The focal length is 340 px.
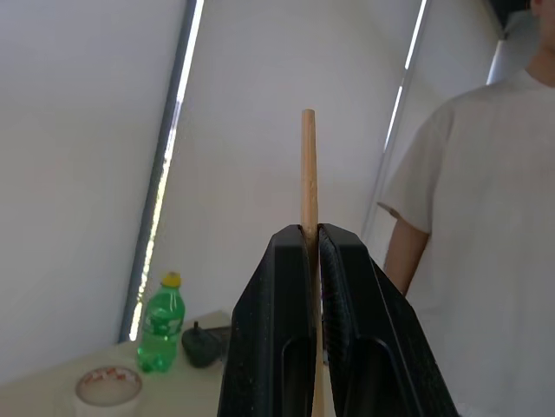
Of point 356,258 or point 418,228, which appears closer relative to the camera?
point 356,258

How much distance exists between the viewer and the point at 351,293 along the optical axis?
2.60 inches

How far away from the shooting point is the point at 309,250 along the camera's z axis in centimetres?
9.5

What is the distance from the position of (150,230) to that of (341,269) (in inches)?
33.40

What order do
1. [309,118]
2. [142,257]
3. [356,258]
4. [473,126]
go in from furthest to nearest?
[142,257] → [473,126] → [309,118] → [356,258]

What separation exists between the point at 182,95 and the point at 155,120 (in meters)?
0.09

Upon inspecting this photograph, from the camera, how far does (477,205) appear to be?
0.64 meters

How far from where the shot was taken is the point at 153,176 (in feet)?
2.71

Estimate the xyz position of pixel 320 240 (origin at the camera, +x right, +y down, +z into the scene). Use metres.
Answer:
(0.011, 0.008, 0.092)

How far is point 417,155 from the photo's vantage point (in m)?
0.71

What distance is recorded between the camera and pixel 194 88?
2.762 ft

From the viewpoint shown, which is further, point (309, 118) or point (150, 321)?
point (150, 321)

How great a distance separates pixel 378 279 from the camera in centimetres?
7.1

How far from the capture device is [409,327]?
0.207 ft

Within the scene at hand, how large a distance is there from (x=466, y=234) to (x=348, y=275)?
0.67m

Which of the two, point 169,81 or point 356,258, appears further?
point 169,81

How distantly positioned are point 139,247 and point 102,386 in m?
0.41

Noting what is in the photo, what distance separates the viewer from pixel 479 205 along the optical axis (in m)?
0.63

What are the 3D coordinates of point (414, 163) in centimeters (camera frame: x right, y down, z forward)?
(28.5, -9.6, 71.3)

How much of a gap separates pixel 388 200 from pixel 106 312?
0.70 m

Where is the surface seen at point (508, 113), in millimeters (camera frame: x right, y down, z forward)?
(422, -176, 622)

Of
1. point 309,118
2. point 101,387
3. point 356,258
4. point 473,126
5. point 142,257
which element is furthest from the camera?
point 142,257
